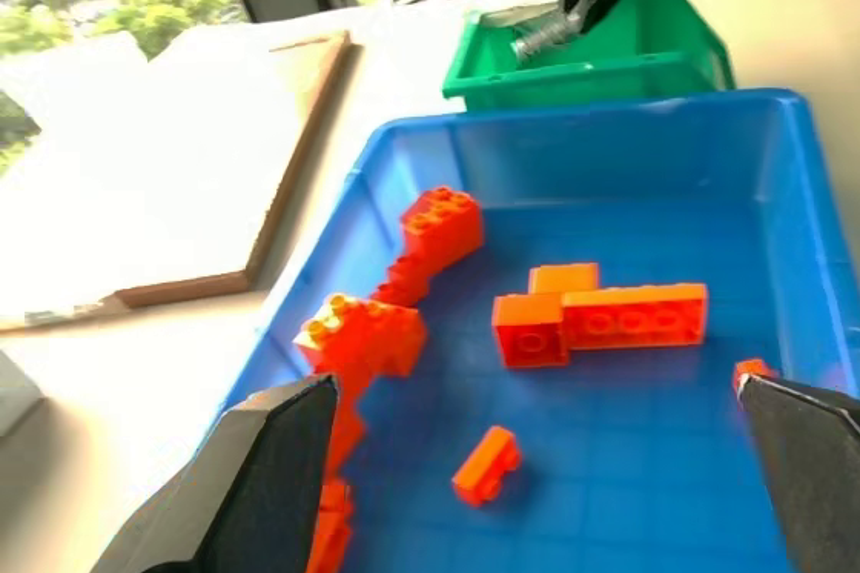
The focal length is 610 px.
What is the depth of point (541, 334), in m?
0.254
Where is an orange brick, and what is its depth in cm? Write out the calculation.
Location: (647, 315)
Edge pixels: (564, 320), (705, 313)
Apparent span = sqrt((705 - 564)^2 + (320 - 313)^2) = 141 px
Real span: about 5.7 cm
Depth = focal length * real span / apparent span = 610 * 5.7 / 141 = 24.7 cm
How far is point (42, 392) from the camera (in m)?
0.342
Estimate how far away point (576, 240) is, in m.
0.321
